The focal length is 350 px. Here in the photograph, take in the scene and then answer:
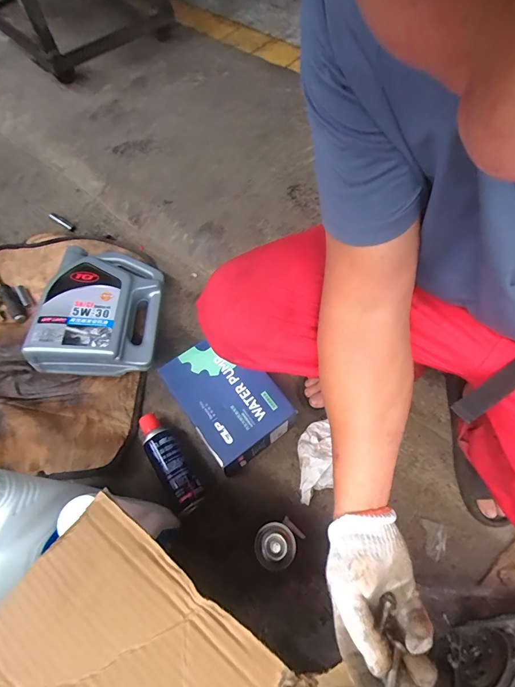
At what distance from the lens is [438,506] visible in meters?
0.644

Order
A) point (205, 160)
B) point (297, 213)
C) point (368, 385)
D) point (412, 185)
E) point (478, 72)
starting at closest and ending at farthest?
1. point (478, 72)
2. point (412, 185)
3. point (368, 385)
4. point (297, 213)
5. point (205, 160)

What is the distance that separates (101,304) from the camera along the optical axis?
0.697m

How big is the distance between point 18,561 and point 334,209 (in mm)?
519

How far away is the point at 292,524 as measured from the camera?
2.045 ft

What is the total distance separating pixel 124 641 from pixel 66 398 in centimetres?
51.1

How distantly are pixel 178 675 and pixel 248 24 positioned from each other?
181.2 centimetres

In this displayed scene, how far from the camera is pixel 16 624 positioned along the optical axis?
0.320m

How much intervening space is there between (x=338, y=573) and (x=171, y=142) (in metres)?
1.149

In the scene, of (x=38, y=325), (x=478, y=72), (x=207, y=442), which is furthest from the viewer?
(x=38, y=325)

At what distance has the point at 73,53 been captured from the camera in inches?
44.75

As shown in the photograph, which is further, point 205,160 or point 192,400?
point 205,160

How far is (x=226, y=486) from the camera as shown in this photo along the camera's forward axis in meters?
0.665

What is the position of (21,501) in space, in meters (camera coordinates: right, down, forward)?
(-0.277, 0.184, 0.414)

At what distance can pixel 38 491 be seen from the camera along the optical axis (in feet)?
1.431

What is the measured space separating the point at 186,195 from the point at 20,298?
1.601ft

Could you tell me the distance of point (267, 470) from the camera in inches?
26.50

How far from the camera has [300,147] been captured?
1.003m

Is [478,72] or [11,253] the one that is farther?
[11,253]

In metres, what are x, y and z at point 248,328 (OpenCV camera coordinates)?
(-0.010, -0.016, 0.366)

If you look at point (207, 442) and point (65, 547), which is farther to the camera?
point (207, 442)

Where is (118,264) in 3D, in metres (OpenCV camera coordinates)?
(-0.326, -0.187, 0.815)

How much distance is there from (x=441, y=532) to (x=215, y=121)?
1236mm
